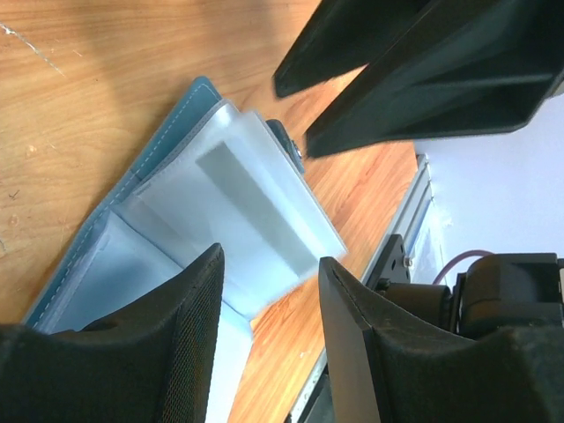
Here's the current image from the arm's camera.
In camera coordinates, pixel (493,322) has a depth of 10.6 inches.
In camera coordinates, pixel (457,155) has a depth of 22.4 inches.
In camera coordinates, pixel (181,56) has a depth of 6.9 inches.
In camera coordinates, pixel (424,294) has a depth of 12.9 inches.
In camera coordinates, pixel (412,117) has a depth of 5.4 inches.
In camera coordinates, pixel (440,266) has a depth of 24.9 inches.
